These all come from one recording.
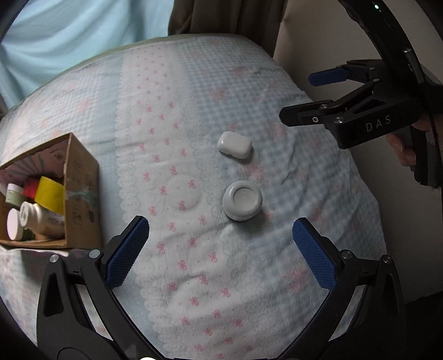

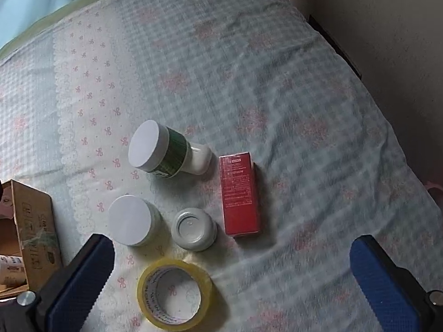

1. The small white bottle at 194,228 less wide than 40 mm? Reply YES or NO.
NO
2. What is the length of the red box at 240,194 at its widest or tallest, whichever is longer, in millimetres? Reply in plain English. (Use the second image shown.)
close to 104 mm
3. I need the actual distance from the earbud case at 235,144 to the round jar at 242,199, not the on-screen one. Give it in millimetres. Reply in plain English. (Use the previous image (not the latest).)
My estimate is 100 mm.
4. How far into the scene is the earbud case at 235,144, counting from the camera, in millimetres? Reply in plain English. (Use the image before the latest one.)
292 mm, roughly.
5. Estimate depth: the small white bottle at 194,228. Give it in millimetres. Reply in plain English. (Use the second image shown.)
The camera is 332 mm from the small white bottle at 194,228.
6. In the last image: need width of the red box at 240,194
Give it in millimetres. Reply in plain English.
Maybe 46 mm.
